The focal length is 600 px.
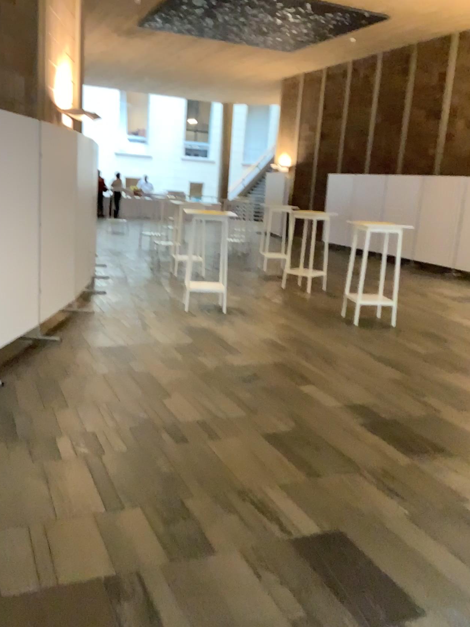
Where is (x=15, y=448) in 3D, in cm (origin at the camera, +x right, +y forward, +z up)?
(-123, 333, -76)

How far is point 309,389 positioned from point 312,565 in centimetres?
228

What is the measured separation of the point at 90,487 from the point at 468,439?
2421 millimetres

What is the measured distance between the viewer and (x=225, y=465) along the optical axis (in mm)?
3338

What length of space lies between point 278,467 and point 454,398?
77.8 inches

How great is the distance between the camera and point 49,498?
9.32ft

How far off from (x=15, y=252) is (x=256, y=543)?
3.19 metres

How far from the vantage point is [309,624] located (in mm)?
2151

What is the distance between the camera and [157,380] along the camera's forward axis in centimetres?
463

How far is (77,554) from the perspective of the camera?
2.44m

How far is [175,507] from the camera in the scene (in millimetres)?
2861

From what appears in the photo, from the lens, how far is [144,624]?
82.2 inches

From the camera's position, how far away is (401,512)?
2.95 m

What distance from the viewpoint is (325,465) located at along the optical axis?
135 inches

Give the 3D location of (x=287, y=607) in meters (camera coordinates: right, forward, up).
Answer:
(0.19, 2.22, -1.10)

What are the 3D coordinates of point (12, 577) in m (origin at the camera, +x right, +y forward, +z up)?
(-0.86, 2.28, -1.01)

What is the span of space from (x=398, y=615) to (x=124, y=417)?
2179mm
